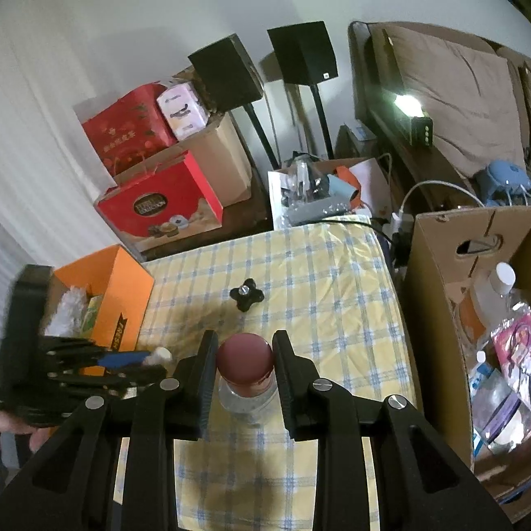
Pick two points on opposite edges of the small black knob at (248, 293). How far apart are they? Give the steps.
Physical size ≈ 3.3 cm
Edge pixels: (236, 302), (257, 288)
Apparent size = sqrt((257 - 236)^2 + (302 - 288)^2) = 25 px
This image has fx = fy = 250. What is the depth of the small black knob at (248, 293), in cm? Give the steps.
Depth = focal length * physical size / apparent size = 250 * 3.3 / 25 = 33.0 cm
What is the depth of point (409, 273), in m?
0.282
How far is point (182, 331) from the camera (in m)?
0.329
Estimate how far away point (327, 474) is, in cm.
4.3
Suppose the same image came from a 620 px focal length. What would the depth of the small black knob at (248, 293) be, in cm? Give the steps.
Depth = focal length * physical size / apparent size = 620 * 3.3 / 25 = 81.8 cm
